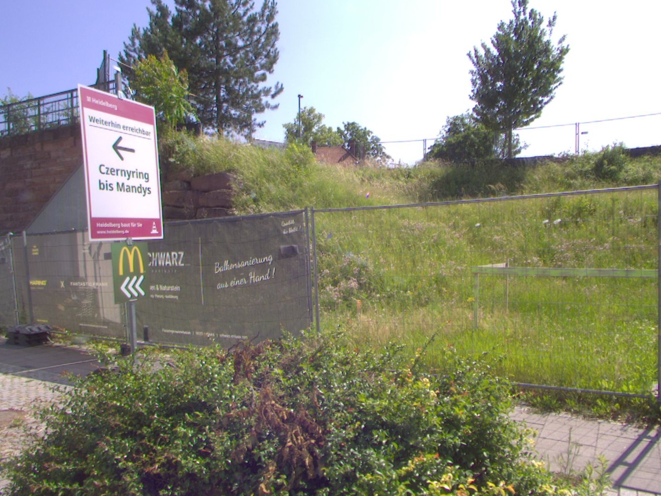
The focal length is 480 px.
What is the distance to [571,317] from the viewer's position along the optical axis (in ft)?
24.7

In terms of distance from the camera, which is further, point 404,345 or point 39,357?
point 39,357

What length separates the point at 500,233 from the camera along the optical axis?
40.6ft

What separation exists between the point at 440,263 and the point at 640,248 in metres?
4.81

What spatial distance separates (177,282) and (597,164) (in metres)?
19.4

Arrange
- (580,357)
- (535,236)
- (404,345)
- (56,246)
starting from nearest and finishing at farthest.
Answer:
(580,357)
(404,345)
(56,246)
(535,236)

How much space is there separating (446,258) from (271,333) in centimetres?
678

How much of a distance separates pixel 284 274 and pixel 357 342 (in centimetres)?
169

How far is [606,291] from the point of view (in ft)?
28.7

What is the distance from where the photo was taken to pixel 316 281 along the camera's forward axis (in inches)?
226

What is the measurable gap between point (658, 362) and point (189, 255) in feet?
19.0

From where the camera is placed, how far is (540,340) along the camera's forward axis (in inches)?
249

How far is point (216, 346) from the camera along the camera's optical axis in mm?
6642

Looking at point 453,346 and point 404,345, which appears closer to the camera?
point 453,346

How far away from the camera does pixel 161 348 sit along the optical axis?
25.1 ft

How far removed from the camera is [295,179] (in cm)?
1468

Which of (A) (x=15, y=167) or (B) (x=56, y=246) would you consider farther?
(A) (x=15, y=167)

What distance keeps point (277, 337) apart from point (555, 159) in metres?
20.0

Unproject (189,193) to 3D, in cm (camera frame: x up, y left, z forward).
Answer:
(156, 419, 1427)

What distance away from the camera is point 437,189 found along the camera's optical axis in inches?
866

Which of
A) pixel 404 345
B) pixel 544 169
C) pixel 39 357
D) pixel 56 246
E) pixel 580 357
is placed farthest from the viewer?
pixel 544 169

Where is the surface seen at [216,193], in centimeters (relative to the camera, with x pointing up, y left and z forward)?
(149, 326, 1380)

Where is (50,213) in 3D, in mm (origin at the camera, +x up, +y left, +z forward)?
(1067, 8955, 15258)
